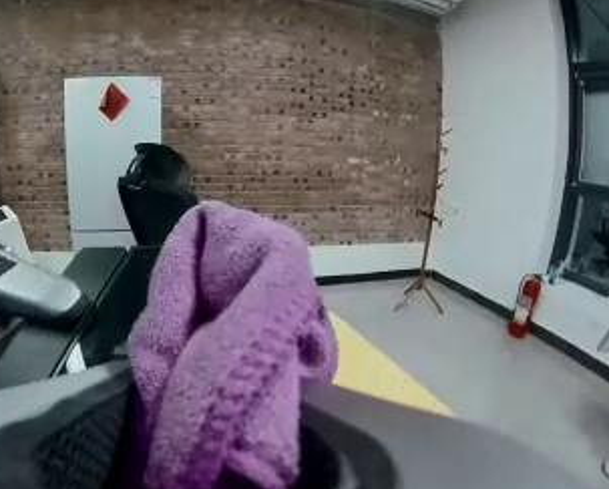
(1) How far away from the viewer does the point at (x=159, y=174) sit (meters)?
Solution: 0.958 m.
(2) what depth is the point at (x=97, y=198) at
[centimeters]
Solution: 124.6 cm.
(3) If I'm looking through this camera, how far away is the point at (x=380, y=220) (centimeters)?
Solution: 276.0 cm.
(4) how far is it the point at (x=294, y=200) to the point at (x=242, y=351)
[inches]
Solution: 91.6 in.
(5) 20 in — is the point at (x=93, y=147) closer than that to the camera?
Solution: No.
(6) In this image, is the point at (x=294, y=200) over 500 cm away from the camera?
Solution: No.
